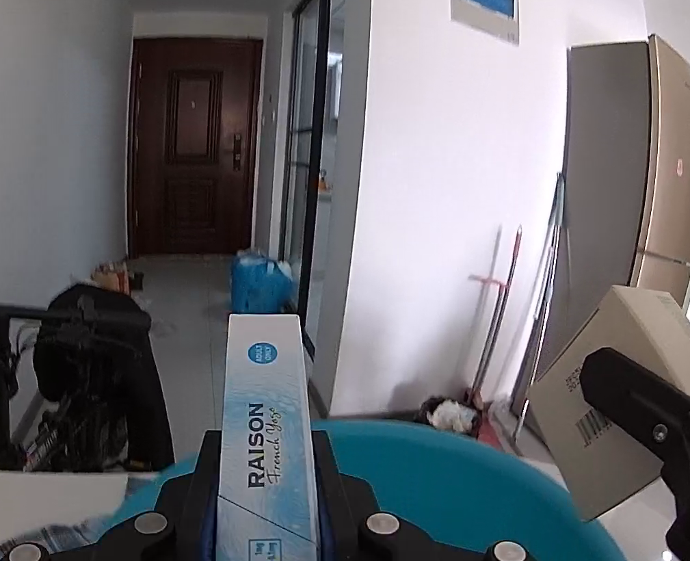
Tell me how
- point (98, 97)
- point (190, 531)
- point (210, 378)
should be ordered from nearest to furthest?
1. point (190, 531)
2. point (210, 378)
3. point (98, 97)

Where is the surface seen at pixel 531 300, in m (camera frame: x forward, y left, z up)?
(1.790, -0.854, -0.068)

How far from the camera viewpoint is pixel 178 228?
3.790 metres

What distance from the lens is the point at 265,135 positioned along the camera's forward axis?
3403mm

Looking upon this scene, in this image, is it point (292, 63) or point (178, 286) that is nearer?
point (292, 63)

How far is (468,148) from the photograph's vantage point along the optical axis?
147.6cm

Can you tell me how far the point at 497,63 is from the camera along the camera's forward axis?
141.0 centimetres

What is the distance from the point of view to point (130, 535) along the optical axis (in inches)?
2.44

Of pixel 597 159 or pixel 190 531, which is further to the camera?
pixel 597 159

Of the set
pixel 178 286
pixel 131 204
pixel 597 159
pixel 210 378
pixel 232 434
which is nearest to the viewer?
pixel 232 434

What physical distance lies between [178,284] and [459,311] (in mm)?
2316

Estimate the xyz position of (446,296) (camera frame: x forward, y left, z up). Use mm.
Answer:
(1633, -401, -56)

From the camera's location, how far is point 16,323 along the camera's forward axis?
0.508 metres

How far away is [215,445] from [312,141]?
2360 millimetres

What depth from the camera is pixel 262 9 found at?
128.57 inches

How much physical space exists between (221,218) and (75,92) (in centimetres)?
216.5

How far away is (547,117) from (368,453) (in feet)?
5.622

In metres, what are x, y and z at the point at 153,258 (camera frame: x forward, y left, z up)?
(3.761, 1.827, 0.241)

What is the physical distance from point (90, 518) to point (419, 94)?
58.06 inches

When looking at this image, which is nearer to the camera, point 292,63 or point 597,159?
point 597,159

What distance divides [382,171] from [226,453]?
1.392 m

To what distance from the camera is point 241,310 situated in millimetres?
2624

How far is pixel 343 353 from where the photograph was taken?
1.577 meters
